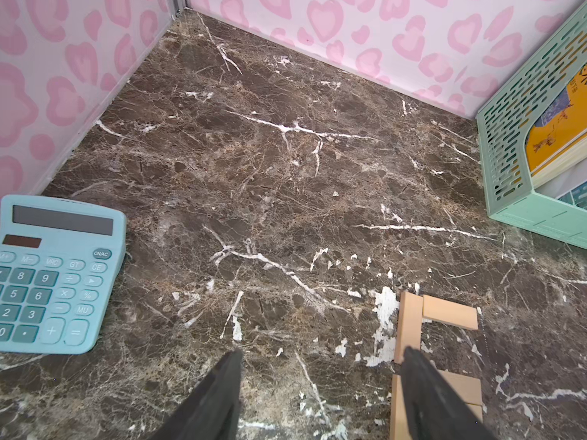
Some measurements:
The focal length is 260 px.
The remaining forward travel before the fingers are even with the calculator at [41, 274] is 15 cm.
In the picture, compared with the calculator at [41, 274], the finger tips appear lower.
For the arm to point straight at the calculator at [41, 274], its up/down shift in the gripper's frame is 8 cm down.
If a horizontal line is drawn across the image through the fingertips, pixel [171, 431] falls below it.
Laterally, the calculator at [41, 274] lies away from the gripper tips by 29 cm to the left.
